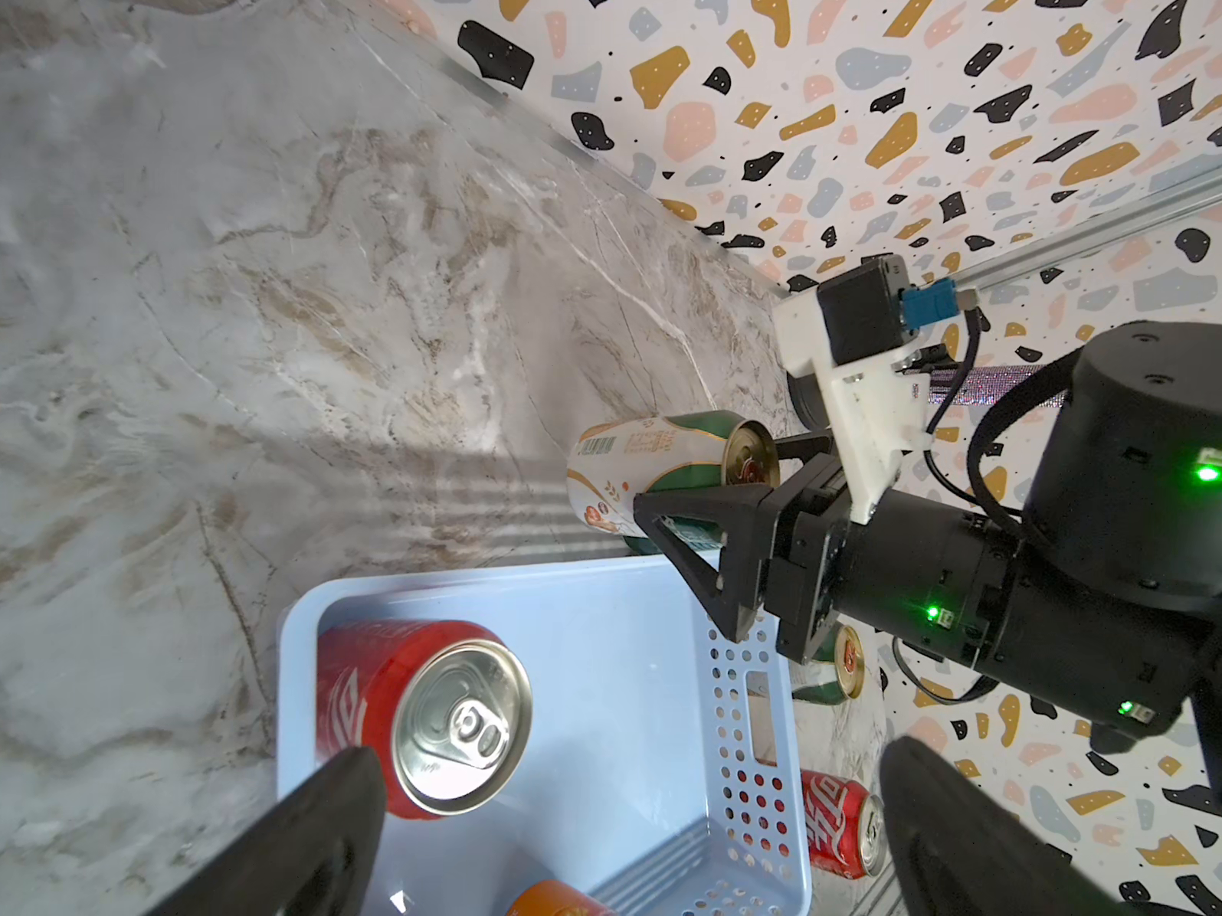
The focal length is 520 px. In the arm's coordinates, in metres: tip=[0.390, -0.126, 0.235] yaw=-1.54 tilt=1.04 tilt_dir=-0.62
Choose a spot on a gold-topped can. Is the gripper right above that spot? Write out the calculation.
Gold-topped can: pixel (708, 448)
Spot straight below the gripper: (392, 713)
Gap right in the picture: about 0.114 m
Gap up in the picture: about 0.101 m
Picture right, in the arm's axes = (cos(yaw), sin(yaw)) = (cos(-1.54), sin(-1.54)) = (0.031, -1.000)
Picture up, in the arm's axes = (-sin(yaw), cos(yaw)) = (1.000, 0.031)
Move = gap right * picture right + gap up * picture up = 0.114 * (0.031, -1.000) + 0.101 * (1.000, 0.031) = (0.105, -0.111) m
Goal = tip + move = (0.390, -0.126) + (0.105, -0.111) = (0.495, -0.237) m
Length of the move = sqrt(0.105^2 + (-0.111)^2) = 0.153 m
Lined up (within 0.02 m)? 0.153 >= 0.02, so no
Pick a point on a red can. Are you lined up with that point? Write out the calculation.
Red can: pixel (421, 688)
Spot straight below the gripper: (392, 713)
Gap right in the picture: about 0.008 m
Gap up in the picture: about 0.007 m
Picture right, in the arm's axes = (cos(yaw), sin(yaw)) = (cos(-1.54), sin(-1.54)) = (0.031, -1.000)
Picture up, in the arm's axes = (-sin(yaw), cos(yaw)) = (1.000, 0.031)
Move = gap right * picture right + gap up * picture up = 0.008 * (0.031, -1.000) + 0.007 * (1.000, 0.031) = (0.007, -0.008) m
Goal = tip + move = (0.390, -0.126) + (0.007, -0.008) = (0.397, -0.134) m
Length of the move = sqrt(0.007^2 + (-0.008)^2) = 0.011 m
Lined up (within 0.02 m)? 0.011 < 0.02, so yes
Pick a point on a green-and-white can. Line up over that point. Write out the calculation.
Green-and-white can: pixel (830, 678)
Spot straight below the gripper: (392, 713)
Gap right in the picture: about 0.331 m
Gap up in the picture: about -0.007 m (measured parallel to the ground, though from here the point appears above the landing spot)
Picture right, in the arm's axes = (cos(yaw), sin(yaw)) = (cos(-1.54), sin(-1.54)) = (0.031, -1.000)
Picture up, in the arm's axes = (-sin(yaw), cos(yaw)) = (1.000, 0.031)
Move = gap right * picture right + gap up * picture up = 0.331 * (0.031, -1.000) + (-0.007) * (1.000, 0.031) = (0.003, -0.331) m
Goal = tip + move = (0.390, -0.126) + (0.003, -0.331) = (0.393, -0.457) m
Length of the move = sqrt(0.003^2 + (-0.331)^2) = 0.331 m
Lined up before the move (within 0.02 m)? 0.331 >= 0.02, so no
